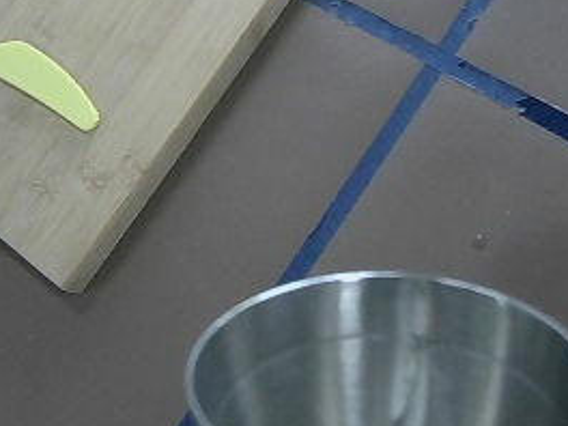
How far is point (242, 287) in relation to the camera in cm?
46.5

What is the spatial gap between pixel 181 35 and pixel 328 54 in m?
0.073

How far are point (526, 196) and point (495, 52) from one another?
7.0 centimetres

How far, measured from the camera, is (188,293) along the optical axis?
0.473 meters

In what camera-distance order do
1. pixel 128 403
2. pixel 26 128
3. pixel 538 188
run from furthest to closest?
pixel 26 128 > pixel 128 403 > pixel 538 188

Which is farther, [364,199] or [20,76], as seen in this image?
[20,76]

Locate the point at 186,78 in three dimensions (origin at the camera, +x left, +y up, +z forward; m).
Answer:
(0.047, 0.065, 0.484)

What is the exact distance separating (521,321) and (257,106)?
0.951ft

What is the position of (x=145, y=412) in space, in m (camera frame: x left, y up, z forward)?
(0.064, -0.091, 0.466)

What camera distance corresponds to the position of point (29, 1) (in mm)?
527

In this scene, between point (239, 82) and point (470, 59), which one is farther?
point (239, 82)

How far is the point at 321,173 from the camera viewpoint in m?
0.465

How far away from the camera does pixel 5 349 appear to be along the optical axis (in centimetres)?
49.9

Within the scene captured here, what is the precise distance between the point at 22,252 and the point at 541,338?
0.334 m

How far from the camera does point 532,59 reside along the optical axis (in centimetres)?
44.4

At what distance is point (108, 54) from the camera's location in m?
0.502

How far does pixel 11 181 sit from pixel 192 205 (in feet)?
0.309

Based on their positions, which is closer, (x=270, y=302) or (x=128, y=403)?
(x=270, y=302)

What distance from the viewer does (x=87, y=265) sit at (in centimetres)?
48.0

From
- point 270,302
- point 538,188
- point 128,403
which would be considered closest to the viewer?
point 270,302

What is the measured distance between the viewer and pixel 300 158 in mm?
471

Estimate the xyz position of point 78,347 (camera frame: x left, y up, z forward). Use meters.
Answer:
(0.098, -0.064, 0.486)

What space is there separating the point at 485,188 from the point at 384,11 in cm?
10.2
